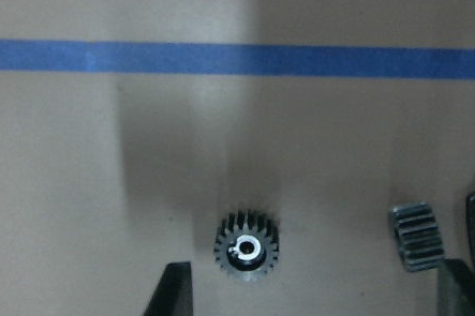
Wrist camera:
### Is the small dark toothed bearing gear at column 246, row 244 at a distance of less than 10 mm from the tips of the gripper fingers?
Options: No | Yes
No

### Is the small dark ribbed bearing gear at column 413, row 220 at a distance of less than 60 mm from the tips of the gripper fingers?
Options: Yes | No
Yes

